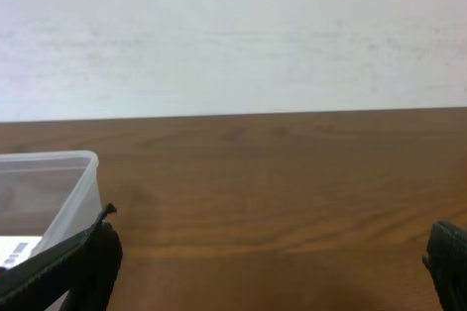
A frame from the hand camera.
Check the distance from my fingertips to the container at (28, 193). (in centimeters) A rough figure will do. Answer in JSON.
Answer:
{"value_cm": 33}
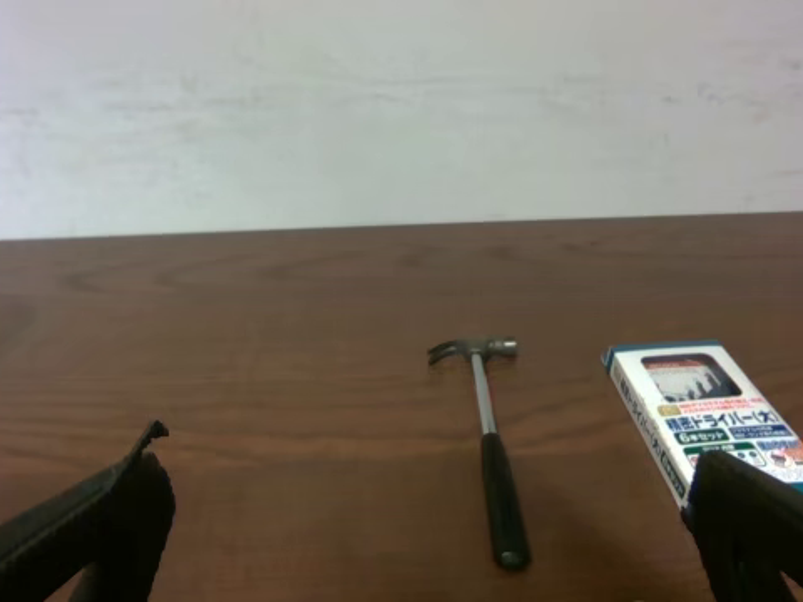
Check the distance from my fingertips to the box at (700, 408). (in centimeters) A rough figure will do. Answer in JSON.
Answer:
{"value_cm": 28}
